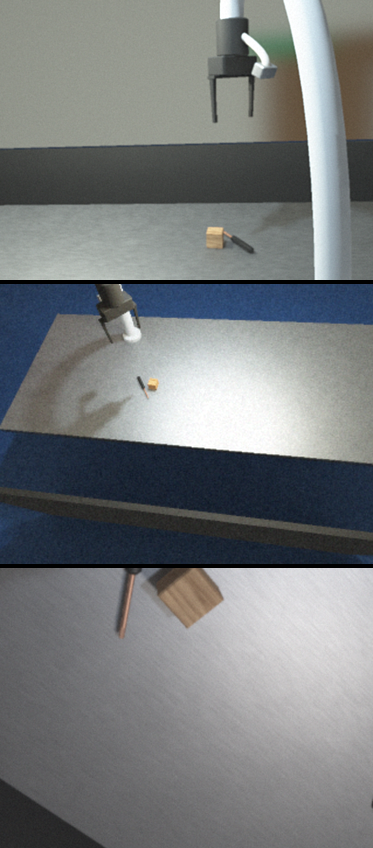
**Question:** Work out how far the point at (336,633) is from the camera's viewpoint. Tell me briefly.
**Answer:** Close to 415 mm.

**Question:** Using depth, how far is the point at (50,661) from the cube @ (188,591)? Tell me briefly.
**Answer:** About 143 mm apart.

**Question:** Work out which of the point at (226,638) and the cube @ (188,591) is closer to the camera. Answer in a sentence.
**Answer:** The closer one is the cube @ (188,591).

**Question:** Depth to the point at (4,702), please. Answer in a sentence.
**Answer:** It's roughly 427 mm from the lens.

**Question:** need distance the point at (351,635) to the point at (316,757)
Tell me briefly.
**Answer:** 129 mm or so.

